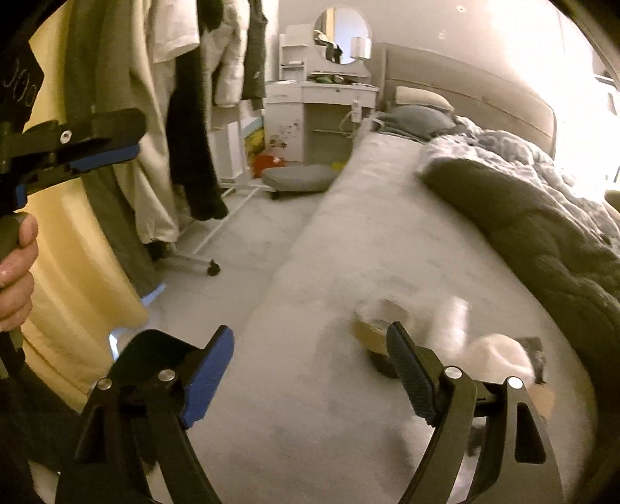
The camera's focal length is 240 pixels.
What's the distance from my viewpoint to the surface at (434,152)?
The surface at (434,152) sits about 53.6 centimetres away.
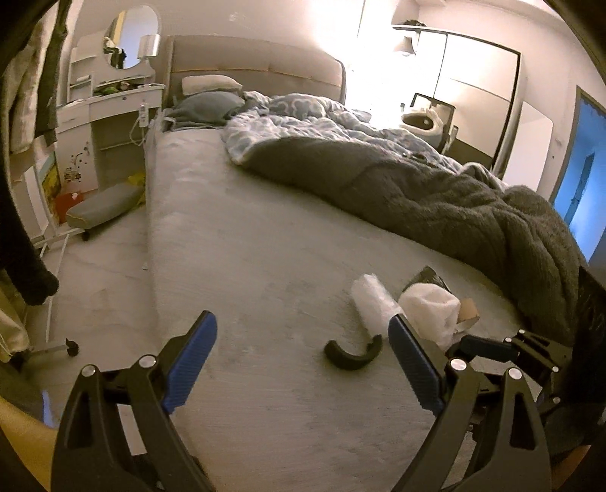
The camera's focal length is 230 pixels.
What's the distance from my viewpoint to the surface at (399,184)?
The surface at (399,184) sits about 38.0 centimetres away.
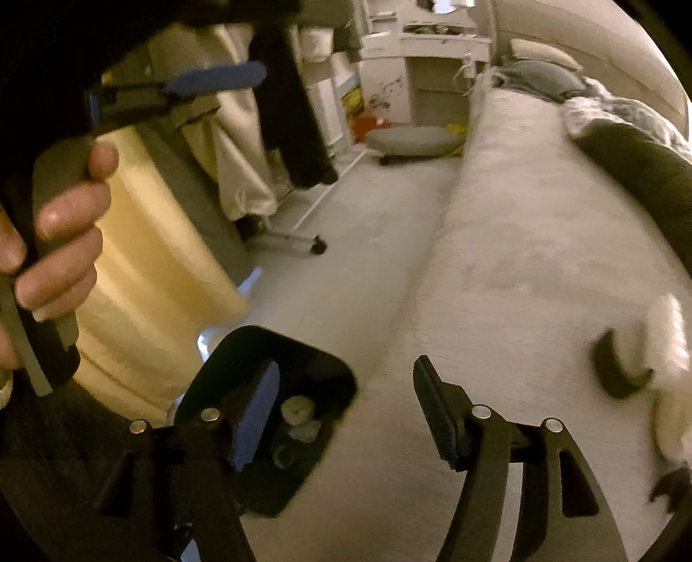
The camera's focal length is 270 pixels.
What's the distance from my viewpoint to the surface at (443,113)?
The surface at (443,113) sits about 127.7 centimetres away.
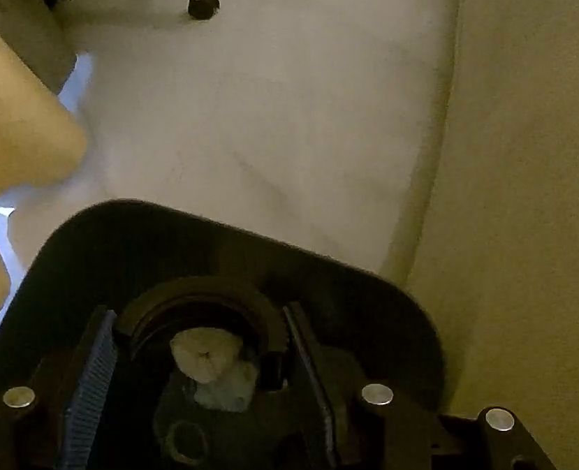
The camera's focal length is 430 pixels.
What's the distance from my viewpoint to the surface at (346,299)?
The surface at (346,299) sits about 19.6 centimetres away.
